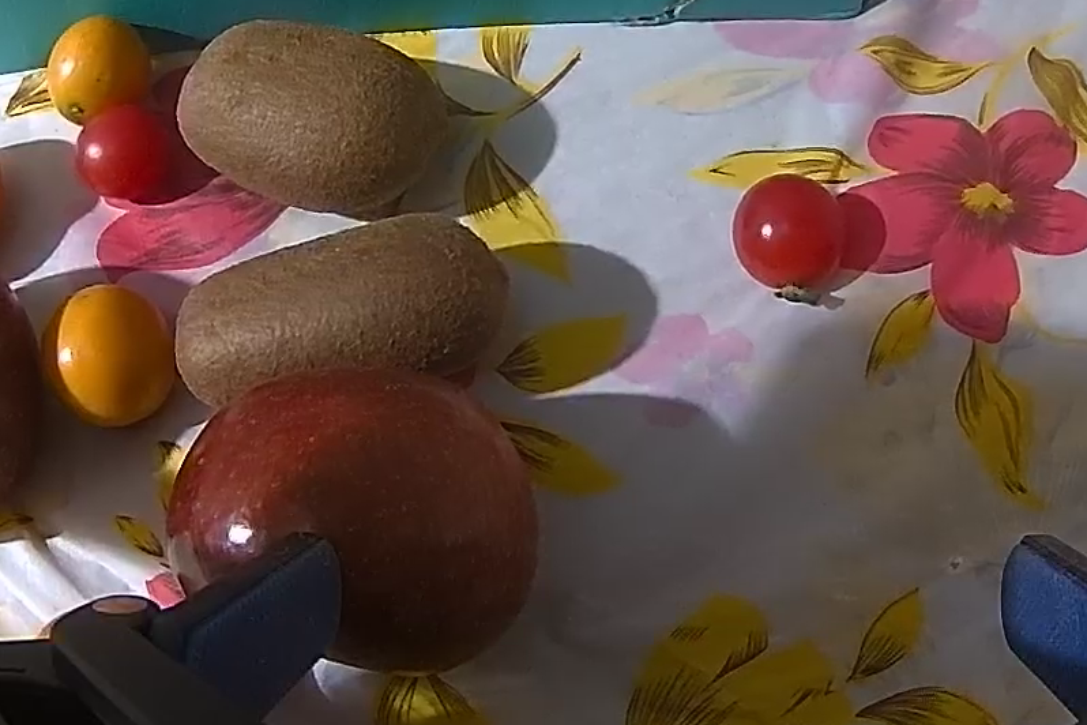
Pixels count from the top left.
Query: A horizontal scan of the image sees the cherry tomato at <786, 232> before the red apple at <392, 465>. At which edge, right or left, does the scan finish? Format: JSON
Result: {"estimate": "left"}
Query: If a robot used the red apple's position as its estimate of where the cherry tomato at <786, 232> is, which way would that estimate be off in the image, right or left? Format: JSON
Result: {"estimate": "left"}
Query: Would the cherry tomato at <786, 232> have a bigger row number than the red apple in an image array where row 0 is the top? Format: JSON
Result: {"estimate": "no"}
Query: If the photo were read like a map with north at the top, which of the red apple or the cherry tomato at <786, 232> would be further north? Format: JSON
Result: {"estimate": "the cherry tomato"}
